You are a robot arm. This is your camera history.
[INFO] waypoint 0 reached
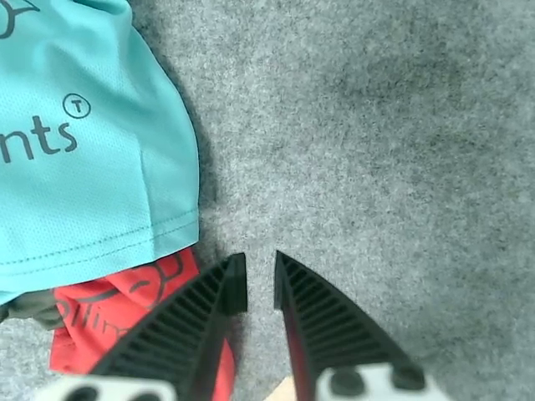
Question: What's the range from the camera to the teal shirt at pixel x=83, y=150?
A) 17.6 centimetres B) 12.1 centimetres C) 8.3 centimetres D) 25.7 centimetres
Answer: A

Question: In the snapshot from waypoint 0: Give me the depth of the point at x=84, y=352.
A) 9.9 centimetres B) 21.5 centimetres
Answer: B

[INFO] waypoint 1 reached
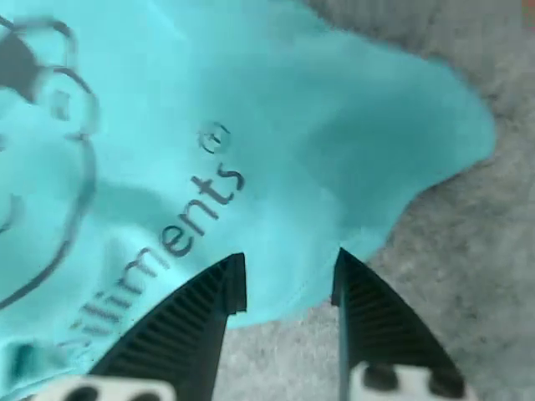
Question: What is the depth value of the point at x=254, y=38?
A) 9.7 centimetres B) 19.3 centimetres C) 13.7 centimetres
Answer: C

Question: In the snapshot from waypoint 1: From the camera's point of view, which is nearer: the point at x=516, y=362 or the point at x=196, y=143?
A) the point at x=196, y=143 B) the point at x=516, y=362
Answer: A

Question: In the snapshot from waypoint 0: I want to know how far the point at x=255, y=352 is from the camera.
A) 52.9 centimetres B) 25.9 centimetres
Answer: B

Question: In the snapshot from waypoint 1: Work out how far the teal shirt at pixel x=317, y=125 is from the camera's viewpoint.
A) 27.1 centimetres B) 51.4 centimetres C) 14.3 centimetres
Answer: C

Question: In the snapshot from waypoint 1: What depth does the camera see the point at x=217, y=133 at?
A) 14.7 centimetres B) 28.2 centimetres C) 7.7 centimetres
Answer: A

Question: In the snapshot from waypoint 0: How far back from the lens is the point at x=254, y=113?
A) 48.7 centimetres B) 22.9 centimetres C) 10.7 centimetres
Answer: B

